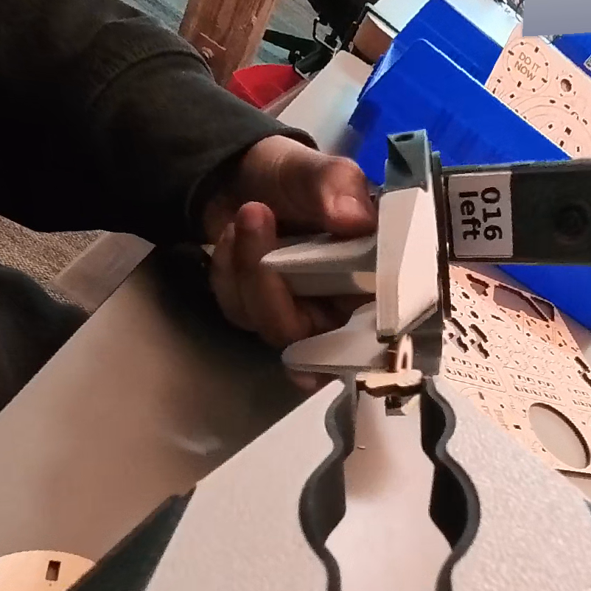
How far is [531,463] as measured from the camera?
0.305 feet

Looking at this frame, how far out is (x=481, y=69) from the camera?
62.8cm

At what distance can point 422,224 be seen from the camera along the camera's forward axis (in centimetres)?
18.5

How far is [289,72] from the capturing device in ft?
6.291

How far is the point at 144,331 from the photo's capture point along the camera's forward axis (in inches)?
10.47

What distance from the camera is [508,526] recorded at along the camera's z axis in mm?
79

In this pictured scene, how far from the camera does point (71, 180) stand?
1.038 feet
